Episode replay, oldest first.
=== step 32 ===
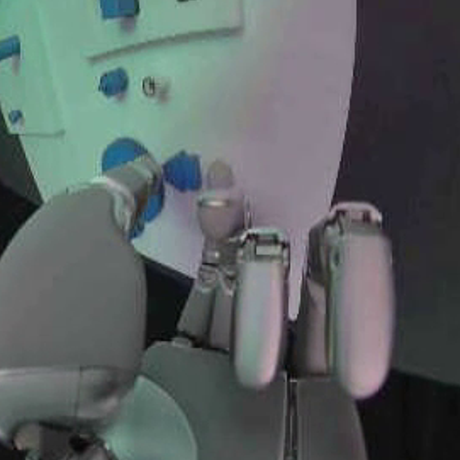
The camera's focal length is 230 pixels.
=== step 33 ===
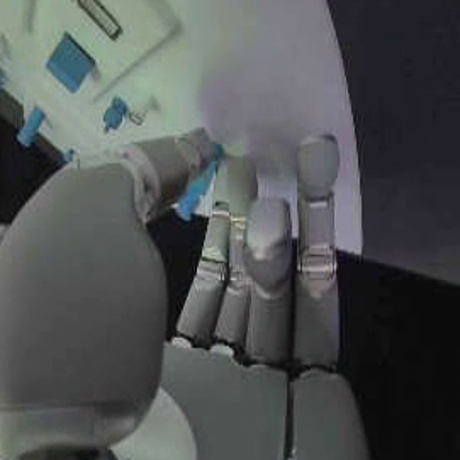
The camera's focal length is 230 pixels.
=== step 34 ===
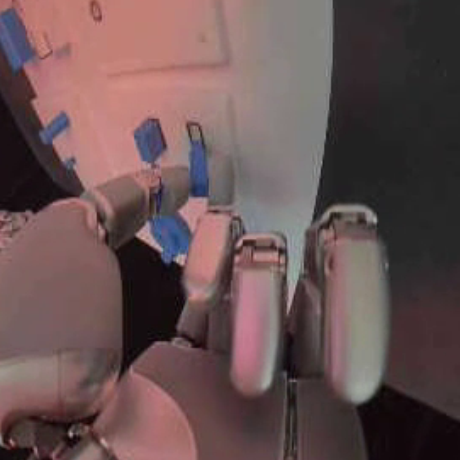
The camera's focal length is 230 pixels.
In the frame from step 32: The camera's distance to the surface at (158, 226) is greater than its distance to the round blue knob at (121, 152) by 42 millimetres.
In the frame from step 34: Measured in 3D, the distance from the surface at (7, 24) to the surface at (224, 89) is 256 millimetres.
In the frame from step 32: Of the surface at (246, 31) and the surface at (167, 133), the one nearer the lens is the surface at (246, 31).
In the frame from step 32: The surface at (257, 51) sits 103 millimetres from the camera.
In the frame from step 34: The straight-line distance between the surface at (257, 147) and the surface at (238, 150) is 14 millimetres.
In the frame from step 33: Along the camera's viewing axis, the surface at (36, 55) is 113 millimetres out.
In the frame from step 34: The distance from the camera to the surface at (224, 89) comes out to 123 millimetres.
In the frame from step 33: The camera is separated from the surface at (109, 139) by 200 millimetres.
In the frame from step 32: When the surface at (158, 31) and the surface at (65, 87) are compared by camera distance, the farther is the surface at (65, 87).
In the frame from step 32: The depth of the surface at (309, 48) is 95 millimetres.
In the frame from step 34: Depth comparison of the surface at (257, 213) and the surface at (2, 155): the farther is the surface at (2, 155).
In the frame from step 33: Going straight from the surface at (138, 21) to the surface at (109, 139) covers 153 millimetres.
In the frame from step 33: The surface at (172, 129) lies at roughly 146 millimetres from the camera.
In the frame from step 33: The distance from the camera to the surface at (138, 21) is 72 millimetres.
